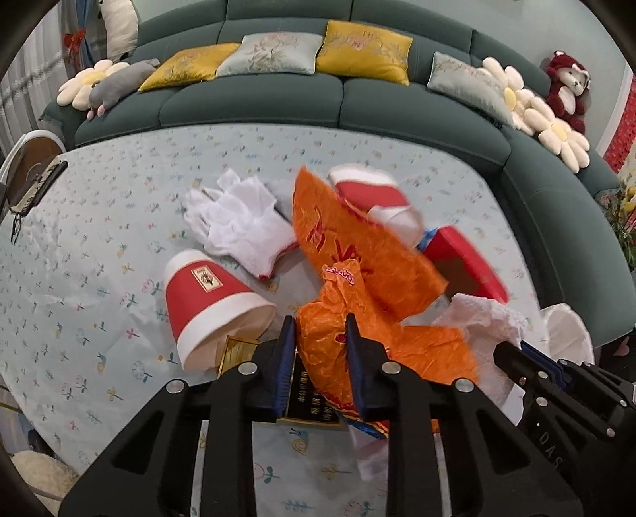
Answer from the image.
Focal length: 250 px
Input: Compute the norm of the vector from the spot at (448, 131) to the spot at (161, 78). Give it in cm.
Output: ~122.6 cm
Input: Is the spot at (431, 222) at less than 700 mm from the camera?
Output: Yes
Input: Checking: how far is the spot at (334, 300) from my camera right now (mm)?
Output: Close to 116 mm.
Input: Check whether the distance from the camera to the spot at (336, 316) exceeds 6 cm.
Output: Yes
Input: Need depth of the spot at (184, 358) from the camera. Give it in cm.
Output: Estimated at 13.8 cm.
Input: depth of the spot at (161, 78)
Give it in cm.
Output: Roughly 70.0 cm.
